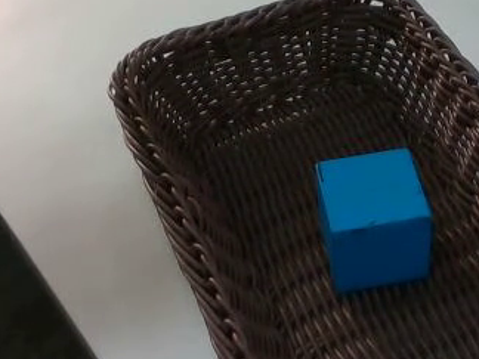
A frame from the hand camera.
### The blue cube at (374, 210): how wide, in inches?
Just about 2.1 in.

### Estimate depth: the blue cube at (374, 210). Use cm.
Its depth is about 44.4 cm.

